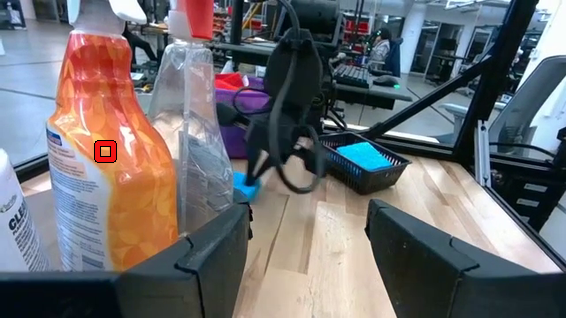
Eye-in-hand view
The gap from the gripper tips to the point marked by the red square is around 6.0 inches.
